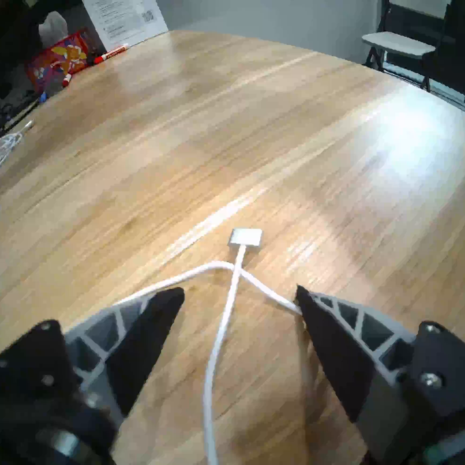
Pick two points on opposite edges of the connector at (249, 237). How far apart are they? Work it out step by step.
Real size ≈ 1.9 cm
Edge pixels: (230, 236), (261, 238)
Size in the image = √((261 − 230)² + (238 − 236)²) = 31 px
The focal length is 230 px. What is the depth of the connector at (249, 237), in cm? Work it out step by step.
Depth = focal length × real size ÷ size in the image = 230 × 1.9 ÷ 31 = 14.1 cm
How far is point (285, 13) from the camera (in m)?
1.035
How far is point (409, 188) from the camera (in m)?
0.146
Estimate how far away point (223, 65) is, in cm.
33.0
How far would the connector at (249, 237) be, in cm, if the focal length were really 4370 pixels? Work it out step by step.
Depth = focal length × real size ÷ size in the image = 4370 × 1.9 ÷ 31 = 267.8 cm
